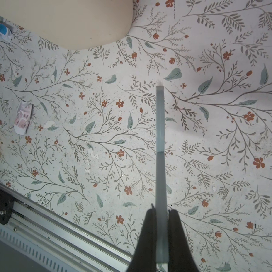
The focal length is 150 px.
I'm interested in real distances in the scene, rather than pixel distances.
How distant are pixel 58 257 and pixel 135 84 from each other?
415 millimetres

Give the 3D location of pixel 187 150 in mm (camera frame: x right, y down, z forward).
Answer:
(97, 26, 274)

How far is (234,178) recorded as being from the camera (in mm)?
243

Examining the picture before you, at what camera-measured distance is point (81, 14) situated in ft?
0.758

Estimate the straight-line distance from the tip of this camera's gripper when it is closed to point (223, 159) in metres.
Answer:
0.209

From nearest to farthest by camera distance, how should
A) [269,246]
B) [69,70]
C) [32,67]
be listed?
[269,246]
[69,70]
[32,67]

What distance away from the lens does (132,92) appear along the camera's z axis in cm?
31.2

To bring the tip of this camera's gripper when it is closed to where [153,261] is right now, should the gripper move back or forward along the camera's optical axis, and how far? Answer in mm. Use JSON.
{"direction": "back", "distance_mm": 33}

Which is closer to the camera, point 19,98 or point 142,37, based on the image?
point 142,37

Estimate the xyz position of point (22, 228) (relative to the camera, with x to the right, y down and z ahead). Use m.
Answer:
(-0.275, 0.216, 0.444)

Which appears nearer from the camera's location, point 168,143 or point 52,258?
point 168,143

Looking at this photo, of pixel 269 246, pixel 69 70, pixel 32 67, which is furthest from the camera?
pixel 32 67

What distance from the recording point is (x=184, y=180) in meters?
0.279

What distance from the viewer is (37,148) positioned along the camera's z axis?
1.364 feet

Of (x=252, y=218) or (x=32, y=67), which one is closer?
(x=252, y=218)

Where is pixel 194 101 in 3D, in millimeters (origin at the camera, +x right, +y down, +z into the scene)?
(109, -60, 264)

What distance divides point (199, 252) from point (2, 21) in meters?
0.667

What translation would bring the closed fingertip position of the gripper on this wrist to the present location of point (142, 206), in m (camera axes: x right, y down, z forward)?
(-0.001, 0.086, 0.222)

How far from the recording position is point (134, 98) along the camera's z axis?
0.310 meters

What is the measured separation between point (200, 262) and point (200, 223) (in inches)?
2.74

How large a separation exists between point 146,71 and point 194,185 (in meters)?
0.223

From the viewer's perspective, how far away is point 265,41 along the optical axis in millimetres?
214

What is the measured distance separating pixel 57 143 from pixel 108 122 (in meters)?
0.140

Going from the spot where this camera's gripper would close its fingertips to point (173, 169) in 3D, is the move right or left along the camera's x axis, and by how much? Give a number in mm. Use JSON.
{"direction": "right", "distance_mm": 58}

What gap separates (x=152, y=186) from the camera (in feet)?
1.003

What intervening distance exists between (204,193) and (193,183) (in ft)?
0.081

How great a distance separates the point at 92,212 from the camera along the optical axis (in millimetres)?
364
